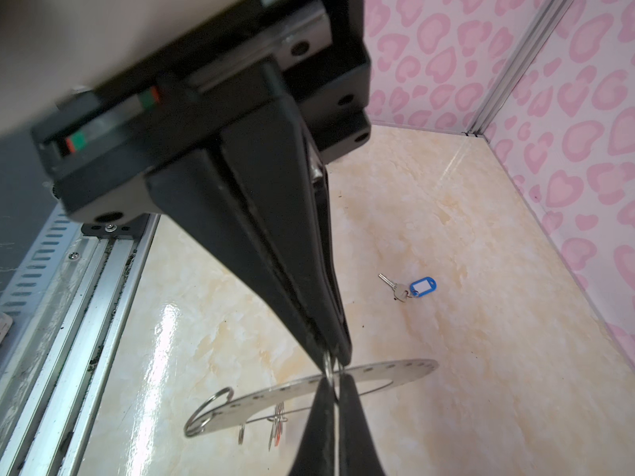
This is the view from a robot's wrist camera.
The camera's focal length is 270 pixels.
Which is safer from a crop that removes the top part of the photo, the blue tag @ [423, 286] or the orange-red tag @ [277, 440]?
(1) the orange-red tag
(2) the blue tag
1
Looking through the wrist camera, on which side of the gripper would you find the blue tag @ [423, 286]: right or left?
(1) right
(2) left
1
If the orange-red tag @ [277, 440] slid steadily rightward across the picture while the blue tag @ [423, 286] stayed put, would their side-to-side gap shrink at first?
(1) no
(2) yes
2
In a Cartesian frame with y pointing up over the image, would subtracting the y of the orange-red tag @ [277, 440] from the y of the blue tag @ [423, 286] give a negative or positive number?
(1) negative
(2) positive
2
